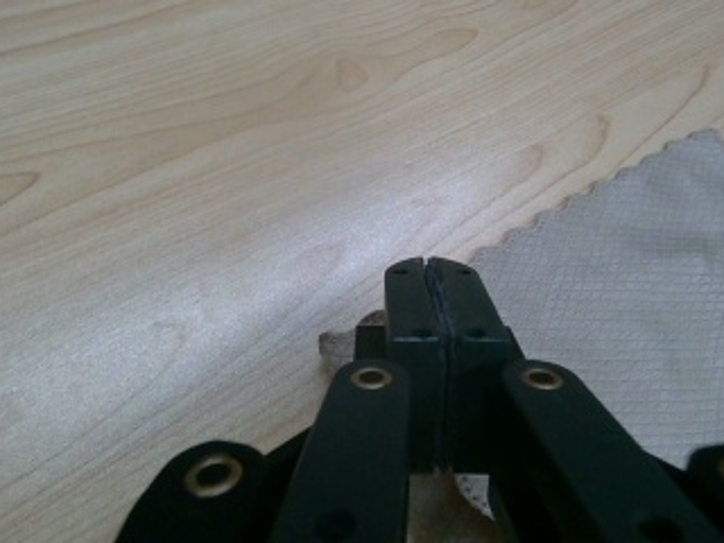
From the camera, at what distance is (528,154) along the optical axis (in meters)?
0.174

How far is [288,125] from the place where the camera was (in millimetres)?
166

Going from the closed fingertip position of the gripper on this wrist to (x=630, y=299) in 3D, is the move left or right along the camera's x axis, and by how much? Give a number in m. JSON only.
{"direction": "right", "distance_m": 0.072}

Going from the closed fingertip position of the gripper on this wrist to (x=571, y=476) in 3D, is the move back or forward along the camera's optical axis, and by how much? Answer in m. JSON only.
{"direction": "back", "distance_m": 0.060}

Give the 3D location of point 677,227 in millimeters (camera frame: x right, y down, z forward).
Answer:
(111, -16, 168)

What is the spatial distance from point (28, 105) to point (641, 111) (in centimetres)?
21.7

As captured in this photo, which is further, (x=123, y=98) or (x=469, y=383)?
(x=123, y=98)

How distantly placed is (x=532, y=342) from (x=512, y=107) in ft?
0.303

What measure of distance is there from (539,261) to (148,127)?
132 millimetres

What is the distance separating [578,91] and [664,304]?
8.9cm

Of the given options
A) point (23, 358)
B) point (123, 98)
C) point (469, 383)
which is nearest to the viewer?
point (469, 383)

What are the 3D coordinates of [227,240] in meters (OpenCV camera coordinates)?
(-0.040, -0.009, 0.147)

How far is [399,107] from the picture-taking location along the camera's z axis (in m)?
0.175

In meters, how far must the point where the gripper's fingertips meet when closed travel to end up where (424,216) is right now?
0.052

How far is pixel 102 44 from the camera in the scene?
170mm

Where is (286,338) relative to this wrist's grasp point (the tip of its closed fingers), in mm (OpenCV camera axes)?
(-34, 11, 25)

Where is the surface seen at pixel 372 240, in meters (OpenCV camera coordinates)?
(0.003, -0.009, 0.153)

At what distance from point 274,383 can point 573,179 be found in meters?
0.123

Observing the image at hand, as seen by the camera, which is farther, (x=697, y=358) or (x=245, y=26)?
(x=245, y=26)

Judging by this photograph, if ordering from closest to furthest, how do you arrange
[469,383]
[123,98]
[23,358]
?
1. [469,383]
2. [23,358]
3. [123,98]

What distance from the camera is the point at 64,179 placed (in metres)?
0.149

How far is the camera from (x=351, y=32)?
18.6 cm

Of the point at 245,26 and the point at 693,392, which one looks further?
the point at 245,26

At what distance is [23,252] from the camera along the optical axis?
0.454 feet

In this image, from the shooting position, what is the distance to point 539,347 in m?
0.139

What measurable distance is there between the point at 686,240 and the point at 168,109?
181mm

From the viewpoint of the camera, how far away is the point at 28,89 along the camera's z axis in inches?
6.26
